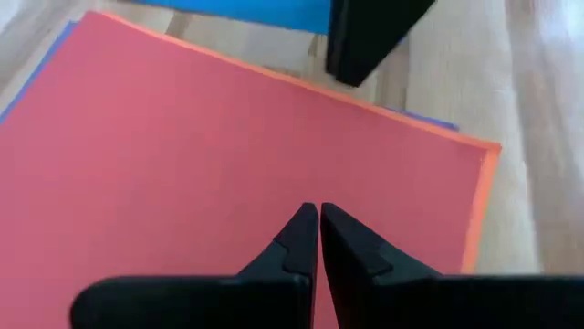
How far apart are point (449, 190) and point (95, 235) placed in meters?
0.173

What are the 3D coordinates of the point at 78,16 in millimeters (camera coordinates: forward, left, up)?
(177, 131, 91)

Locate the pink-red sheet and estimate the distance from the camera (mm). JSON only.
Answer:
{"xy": [182, 164], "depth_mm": 147}

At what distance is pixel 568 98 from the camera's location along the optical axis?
0.180 metres

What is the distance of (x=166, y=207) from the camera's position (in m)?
0.139

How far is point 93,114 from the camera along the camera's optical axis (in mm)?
154

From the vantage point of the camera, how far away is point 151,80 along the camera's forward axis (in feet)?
0.538

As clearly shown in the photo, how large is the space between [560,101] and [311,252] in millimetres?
203

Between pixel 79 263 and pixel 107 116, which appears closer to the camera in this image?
pixel 79 263

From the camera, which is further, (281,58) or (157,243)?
(281,58)

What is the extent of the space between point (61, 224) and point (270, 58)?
0.135 meters

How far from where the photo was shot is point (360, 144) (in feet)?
0.520

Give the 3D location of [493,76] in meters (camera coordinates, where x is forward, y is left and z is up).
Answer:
(0.183, -0.124, 0.057)

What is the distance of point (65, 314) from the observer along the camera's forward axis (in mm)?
120

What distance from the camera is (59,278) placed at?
0.125 metres

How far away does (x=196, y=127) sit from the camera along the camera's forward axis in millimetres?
155

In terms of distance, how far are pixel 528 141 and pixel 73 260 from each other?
241mm
